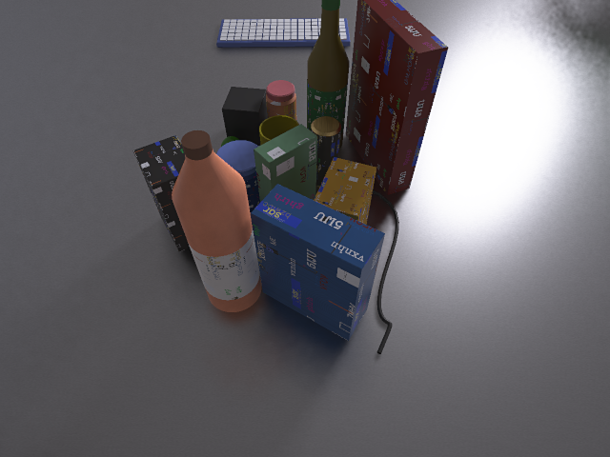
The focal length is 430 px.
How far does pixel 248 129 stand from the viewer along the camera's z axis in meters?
0.870

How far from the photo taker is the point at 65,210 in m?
0.800

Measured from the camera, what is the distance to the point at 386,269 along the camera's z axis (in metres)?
0.710

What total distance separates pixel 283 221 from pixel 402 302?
26.9cm

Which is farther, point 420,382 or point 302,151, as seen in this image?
point 302,151

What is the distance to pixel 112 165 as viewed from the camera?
875 millimetres

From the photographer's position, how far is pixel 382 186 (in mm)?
827

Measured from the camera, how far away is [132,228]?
774 mm

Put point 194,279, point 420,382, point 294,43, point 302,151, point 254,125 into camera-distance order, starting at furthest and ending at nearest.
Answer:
point 294,43
point 254,125
point 194,279
point 302,151
point 420,382

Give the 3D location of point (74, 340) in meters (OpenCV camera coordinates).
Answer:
(-0.346, 0.168, 0.643)

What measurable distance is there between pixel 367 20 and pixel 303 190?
0.295 metres

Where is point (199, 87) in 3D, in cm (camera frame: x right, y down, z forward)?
(-25.6, -34.4, 104.1)

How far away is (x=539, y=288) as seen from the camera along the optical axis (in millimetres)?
694

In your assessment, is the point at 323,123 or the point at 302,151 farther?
the point at 323,123

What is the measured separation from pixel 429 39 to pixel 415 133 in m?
0.151

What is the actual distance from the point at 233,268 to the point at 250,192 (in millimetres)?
199

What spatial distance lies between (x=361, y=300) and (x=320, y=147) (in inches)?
11.76

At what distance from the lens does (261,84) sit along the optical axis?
1.048 meters

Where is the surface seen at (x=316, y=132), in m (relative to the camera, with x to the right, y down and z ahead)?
(0.020, -0.164, 0.733)

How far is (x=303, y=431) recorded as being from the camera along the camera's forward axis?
56.4cm

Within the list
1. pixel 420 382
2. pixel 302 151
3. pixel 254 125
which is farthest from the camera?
pixel 254 125

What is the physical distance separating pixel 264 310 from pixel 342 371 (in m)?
0.152

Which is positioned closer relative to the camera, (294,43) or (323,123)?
(323,123)
